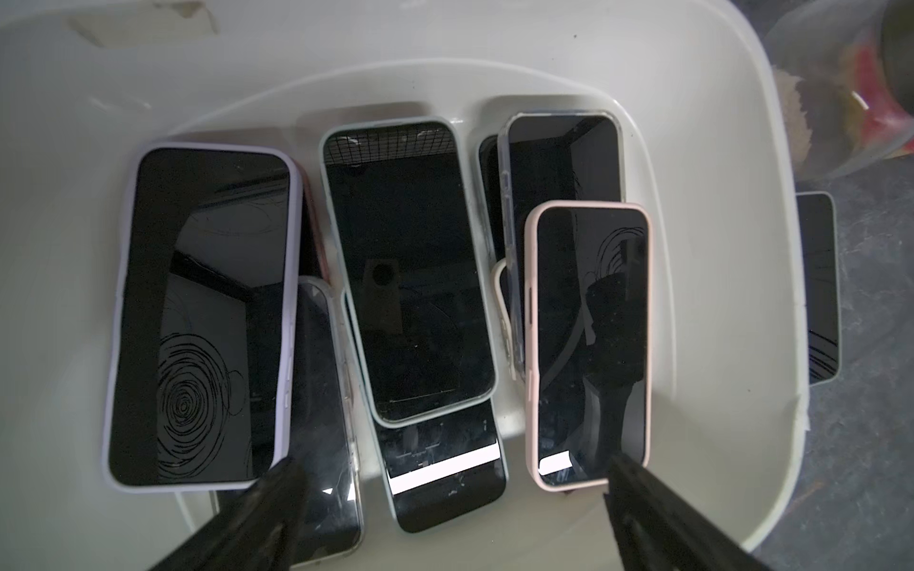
the pink-cased phone located at [531, 262] side relative to gripper (left/right): Right
Image-frame vertical shift to point the gripper at the pink-cased phone located at [531, 262]: Up
